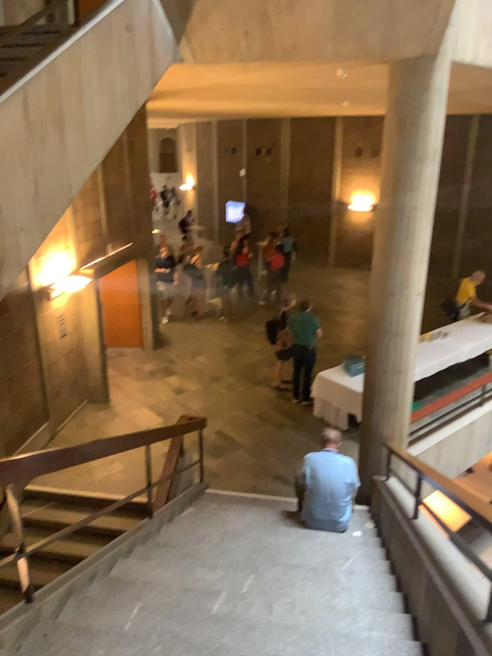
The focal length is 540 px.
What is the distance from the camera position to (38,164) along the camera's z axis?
9.23 feet

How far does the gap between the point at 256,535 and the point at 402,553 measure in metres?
1.23

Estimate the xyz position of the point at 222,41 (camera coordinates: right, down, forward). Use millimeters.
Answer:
(-196, -2483, 4832)

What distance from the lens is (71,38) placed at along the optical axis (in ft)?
10.1

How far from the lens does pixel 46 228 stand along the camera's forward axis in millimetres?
2949

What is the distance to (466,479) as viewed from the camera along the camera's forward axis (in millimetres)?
2654

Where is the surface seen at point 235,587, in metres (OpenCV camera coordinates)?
(-0.06, 1.60, 3.28)

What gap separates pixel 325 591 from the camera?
129 inches

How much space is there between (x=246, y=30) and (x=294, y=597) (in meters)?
4.37

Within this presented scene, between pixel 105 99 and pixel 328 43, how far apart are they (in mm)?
2169

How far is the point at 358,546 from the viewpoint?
4215mm

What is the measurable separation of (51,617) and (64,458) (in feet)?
2.62

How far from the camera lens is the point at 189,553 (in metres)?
3.81

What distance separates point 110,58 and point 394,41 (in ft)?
7.69

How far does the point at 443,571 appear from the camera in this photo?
2805mm

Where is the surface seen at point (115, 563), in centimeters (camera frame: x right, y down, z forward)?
(-82, 153, 343)

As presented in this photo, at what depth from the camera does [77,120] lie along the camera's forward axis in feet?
10.4
